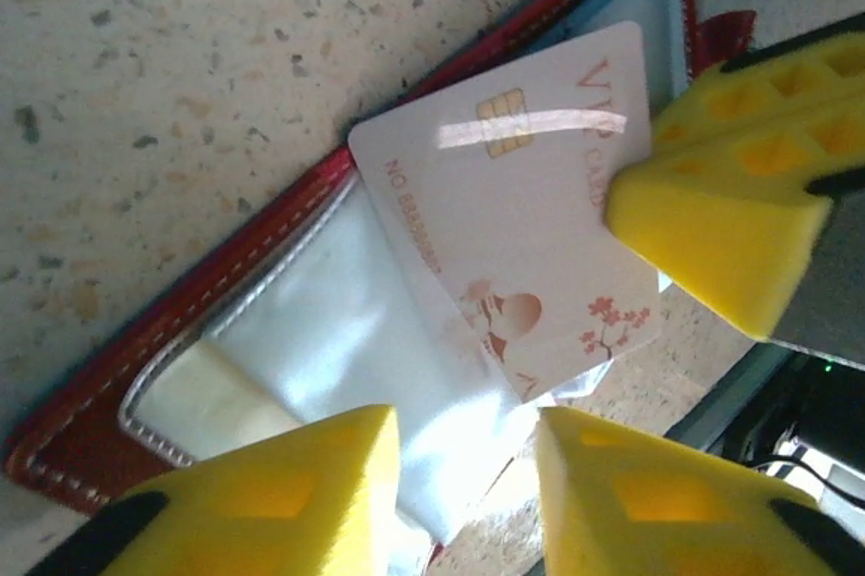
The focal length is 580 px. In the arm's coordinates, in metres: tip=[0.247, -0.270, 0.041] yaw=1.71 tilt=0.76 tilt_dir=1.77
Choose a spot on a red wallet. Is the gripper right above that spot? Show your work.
Red wallet: at (71, 452)
Going straight down, the gripper lands at: (365, 354)
Gap right in the image: about -0.049 m
Gap up in the image: about 0.007 m, after correcting for the viewing angle (in raw pixels, the point is below the landing spot)
Image right, in the arm's axes = (cos(yaw), sin(yaw)) = (cos(1.71), sin(1.71)) = (-0.139, 0.990)
Image up, in the arm's axes = (-sin(yaw), cos(yaw)) = (-0.990, -0.139)
Move = gap right * image right + gap up * image up = -0.049 * (-0.139, 0.990) + 0.007 * (-0.990, -0.139) = (0.000, -0.049) m
Goal = tip + move = (0.247, -0.270) + (0.000, -0.049) = (0.247, -0.319) m
Length of the move = sqrt(0.000^2 + (-0.049)^2) = 0.049 m
Lined up (within 0.02 m)? 0.049 >= 0.02, so no
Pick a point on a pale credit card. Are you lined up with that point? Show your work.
Pale credit card: at (485, 175)
Going straight down, the gripper lands at: (365, 354)
Gap right in the image: about 0.025 m
Gap up in the image: about 0.033 m
Image right, in the arm's axes = (cos(yaw), sin(yaw)) = (cos(1.71), sin(1.71)) = (-0.139, 0.990)
Image up, in the arm's axes = (-sin(yaw), cos(yaw)) = (-0.990, -0.139)
Move = gap right * image right + gap up * image up = 0.025 * (-0.139, 0.990) + 0.033 * (-0.990, -0.139) = (-0.036, 0.020) m
Goal = tip + move = (0.247, -0.270) + (-0.036, 0.020) = (0.211, -0.250) m
Length of the move = sqrt((-0.036)^2 + 0.020^2) = 0.041 m
Lined up (within 0.02 m)? 0.041 >= 0.02, so no
